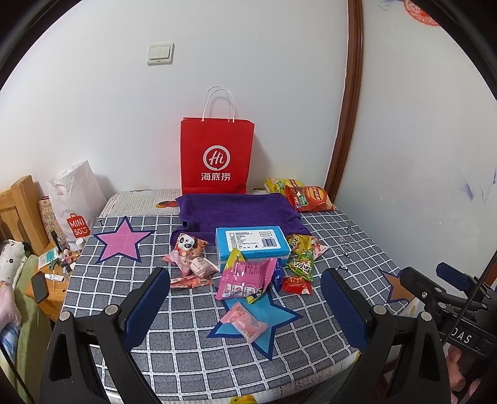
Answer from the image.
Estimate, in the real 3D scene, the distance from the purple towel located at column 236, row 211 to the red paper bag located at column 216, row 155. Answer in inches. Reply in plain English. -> Between the purple towel located at column 236, row 211 and the red paper bag located at column 216, row 155, the distance is 7.4 in.
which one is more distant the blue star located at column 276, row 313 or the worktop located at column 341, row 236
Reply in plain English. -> Of the blue star located at column 276, row 313 and the worktop located at column 341, row 236, the one with the larger depth is the worktop.
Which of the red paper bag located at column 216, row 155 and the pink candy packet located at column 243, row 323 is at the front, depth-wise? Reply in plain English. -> When the red paper bag located at column 216, row 155 and the pink candy packet located at column 243, row 323 are compared by distance to the camera, the closer is the pink candy packet.
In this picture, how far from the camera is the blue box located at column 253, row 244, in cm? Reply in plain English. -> Measured from the camera, the blue box located at column 253, row 244 is 40.5 cm away.
